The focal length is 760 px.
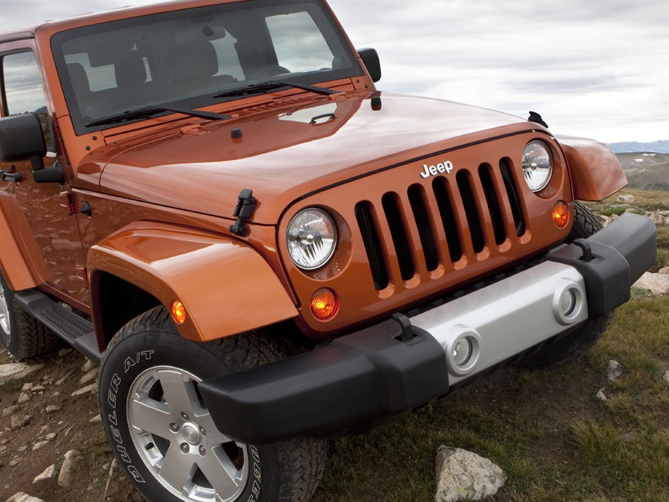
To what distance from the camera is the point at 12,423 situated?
14.3ft

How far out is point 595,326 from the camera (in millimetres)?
3813

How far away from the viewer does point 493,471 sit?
319 cm

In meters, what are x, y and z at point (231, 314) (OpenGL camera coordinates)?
(-0.32, -0.20, -2.34)

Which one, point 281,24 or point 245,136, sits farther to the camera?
point 281,24

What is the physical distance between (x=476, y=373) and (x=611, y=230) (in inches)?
43.0

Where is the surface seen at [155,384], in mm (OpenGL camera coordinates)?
(-709, -529, -3003)

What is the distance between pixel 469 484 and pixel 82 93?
251 centimetres

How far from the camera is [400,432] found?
358cm

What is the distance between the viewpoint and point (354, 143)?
2.90 meters

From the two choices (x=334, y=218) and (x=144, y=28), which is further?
(x=144, y=28)

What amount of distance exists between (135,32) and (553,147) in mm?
2107

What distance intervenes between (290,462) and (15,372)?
2.99 m

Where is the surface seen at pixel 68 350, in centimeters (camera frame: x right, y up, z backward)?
(-185, -69, -526)

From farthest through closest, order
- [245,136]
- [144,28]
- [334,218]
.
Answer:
[144,28]
[245,136]
[334,218]

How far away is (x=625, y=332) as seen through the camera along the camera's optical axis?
4.46 m

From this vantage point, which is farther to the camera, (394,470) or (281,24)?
(281,24)

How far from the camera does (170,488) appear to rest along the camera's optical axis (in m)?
3.06

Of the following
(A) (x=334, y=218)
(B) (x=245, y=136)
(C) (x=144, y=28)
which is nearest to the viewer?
(A) (x=334, y=218)

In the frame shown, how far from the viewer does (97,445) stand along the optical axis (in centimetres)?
384

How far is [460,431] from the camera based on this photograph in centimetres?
351

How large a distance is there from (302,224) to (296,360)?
45 cm

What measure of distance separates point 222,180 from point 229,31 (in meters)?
1.56
